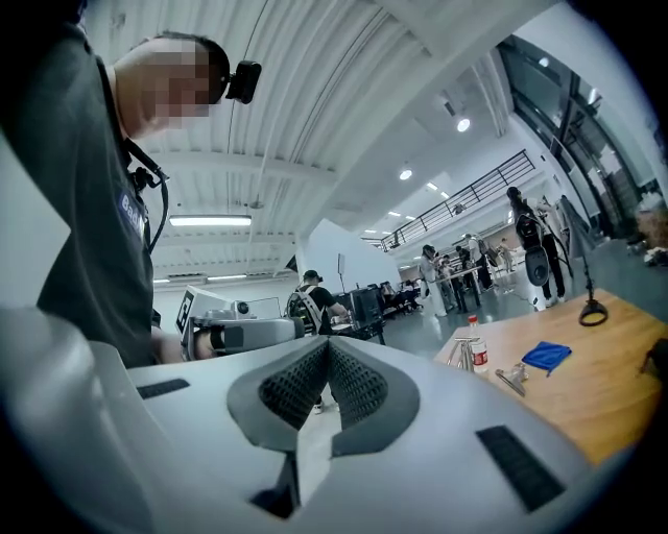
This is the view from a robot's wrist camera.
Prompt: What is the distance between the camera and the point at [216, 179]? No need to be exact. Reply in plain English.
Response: The point at [216, 179] is at a depth of 5 feet.

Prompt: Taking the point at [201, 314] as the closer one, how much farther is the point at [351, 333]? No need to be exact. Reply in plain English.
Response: Measured from the camera, the point at [351, 333] sits behind the point at [201, 314] by 4 feet.

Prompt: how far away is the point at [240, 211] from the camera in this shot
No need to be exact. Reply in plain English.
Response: The estimated depth of the point at [240, 211] from the camera is 7 feet.

